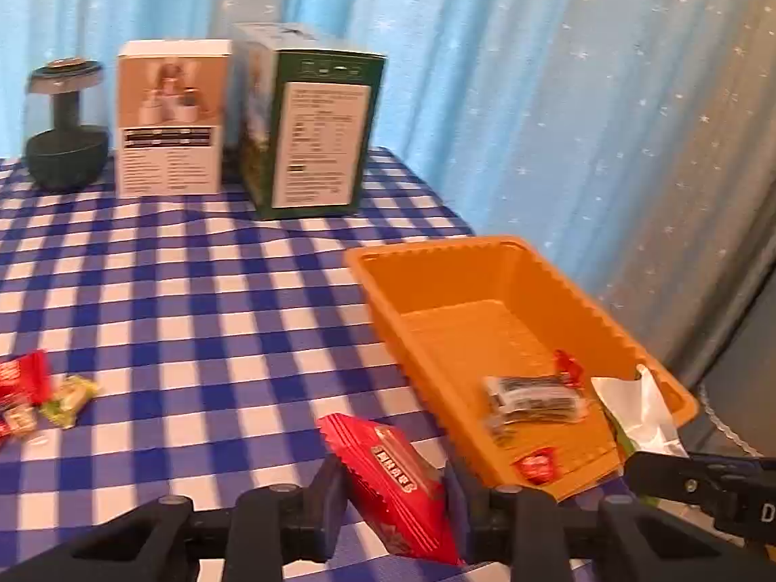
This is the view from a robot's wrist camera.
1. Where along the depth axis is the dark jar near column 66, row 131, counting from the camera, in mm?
503 mm
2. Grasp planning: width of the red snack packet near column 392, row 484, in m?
0.025 m
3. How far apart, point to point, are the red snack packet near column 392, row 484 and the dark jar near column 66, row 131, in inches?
25.1 in
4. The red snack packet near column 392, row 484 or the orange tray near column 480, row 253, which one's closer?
the red snack packet
